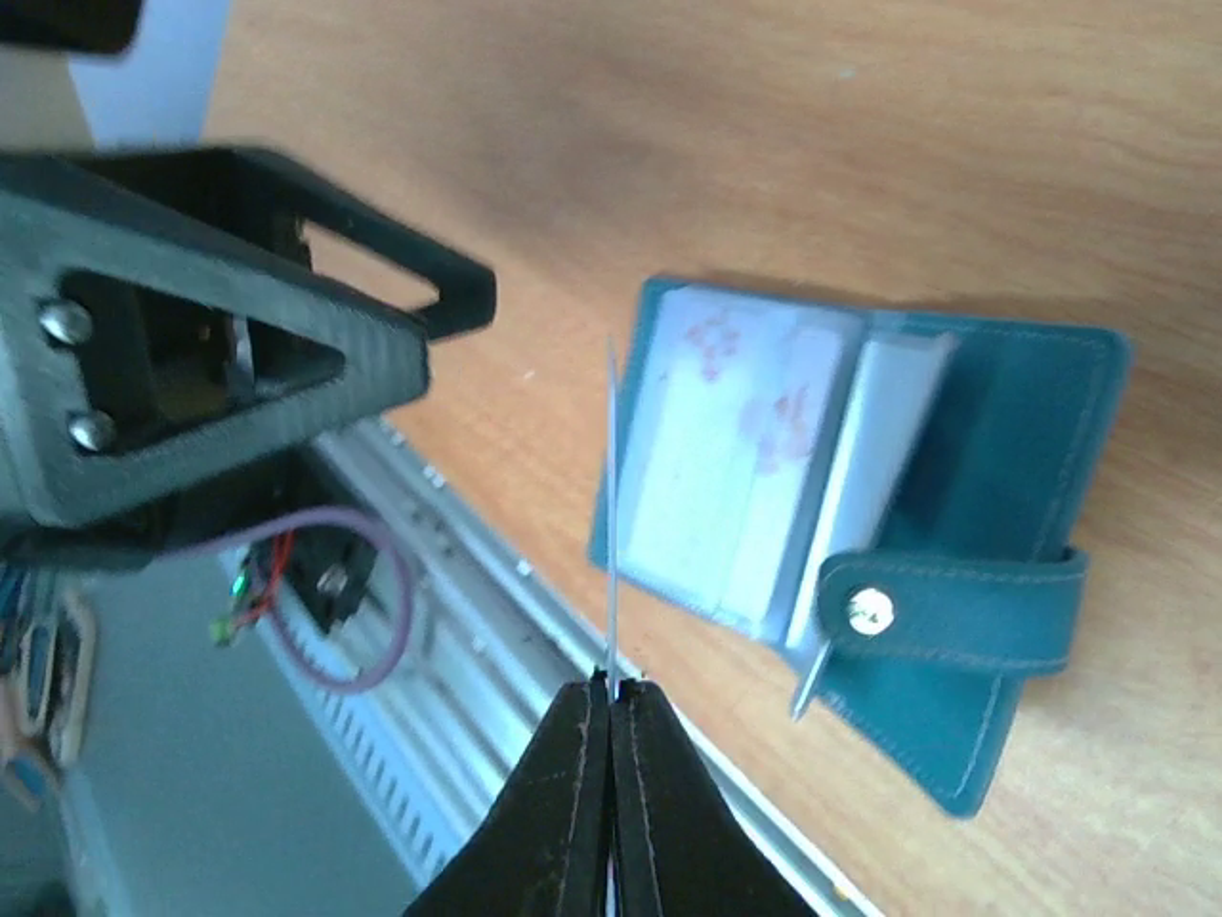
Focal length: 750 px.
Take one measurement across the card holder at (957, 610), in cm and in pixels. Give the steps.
Physical size ≈ 9.7 cm
Edges: (891, 757), (1016, 322)
Size in pixels = √((1016 - 891)² + (757 - 322)²) = 453 px
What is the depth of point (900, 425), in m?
0.18
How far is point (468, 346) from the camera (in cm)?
32.5
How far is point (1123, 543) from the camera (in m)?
0.17
